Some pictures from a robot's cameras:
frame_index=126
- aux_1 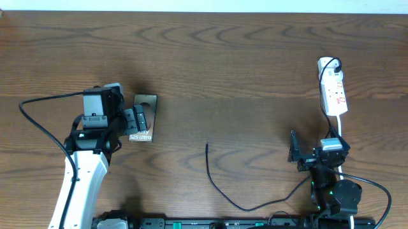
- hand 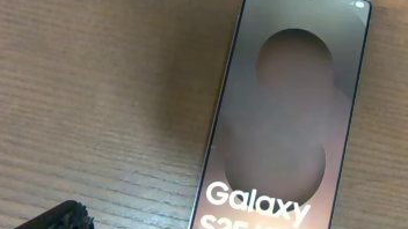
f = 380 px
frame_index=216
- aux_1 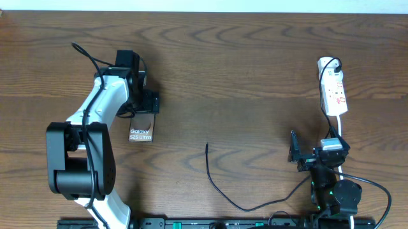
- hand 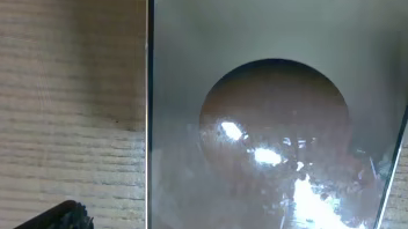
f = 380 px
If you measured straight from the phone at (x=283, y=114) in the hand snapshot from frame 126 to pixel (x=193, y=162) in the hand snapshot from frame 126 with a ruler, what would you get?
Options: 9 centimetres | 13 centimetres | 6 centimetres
6 centimetres
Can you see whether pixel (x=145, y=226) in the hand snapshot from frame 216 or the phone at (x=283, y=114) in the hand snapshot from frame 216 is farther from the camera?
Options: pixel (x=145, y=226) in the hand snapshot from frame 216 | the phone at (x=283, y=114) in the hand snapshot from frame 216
pixel (x=145, y=226) in the hand snapshot from frame 216
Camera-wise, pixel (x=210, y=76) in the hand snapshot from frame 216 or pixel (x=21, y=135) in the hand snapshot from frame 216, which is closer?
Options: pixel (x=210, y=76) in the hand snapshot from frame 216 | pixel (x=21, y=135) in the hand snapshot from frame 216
pixel (x=210, y=76) in the hand snapshot from frame 216
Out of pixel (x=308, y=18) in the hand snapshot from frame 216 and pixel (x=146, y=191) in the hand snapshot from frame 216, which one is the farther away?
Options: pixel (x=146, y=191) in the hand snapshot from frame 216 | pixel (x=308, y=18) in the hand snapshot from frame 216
pixel (x=146, y=191) in the hand snapshot from frame 216
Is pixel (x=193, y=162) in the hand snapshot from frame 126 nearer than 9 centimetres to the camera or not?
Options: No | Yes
No
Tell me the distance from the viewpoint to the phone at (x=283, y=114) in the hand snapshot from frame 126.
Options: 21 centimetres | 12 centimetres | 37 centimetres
21 centimetres
